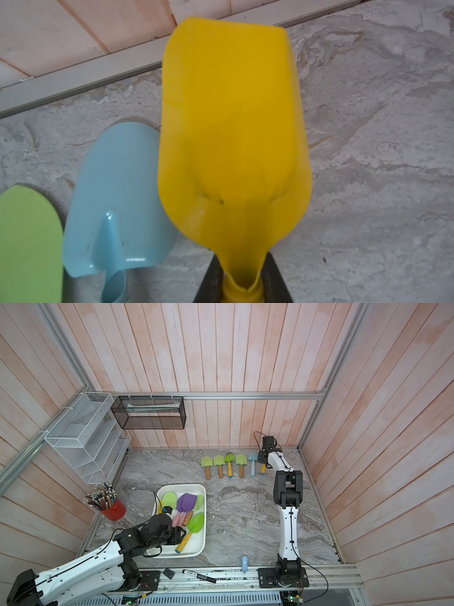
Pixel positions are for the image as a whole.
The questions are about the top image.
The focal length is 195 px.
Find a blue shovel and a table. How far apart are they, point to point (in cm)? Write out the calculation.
Blue shovel: at (118, 197), depth ≈ 11.4 cm
Table: at (400, 161), depth ≈ 13.1 cm
Offset across the image ≈ 18.0 cm
Depth offset = 13.1 - 11.4 = 1.7 cm
Total distance = sqrt(offset across the image^2 + depth offset^2) = sqrt(18.0^2 + 1.7^2) = 18.1 cm
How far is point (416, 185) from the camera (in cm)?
12.9
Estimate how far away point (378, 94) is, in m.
0.140
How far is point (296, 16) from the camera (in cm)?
16.2
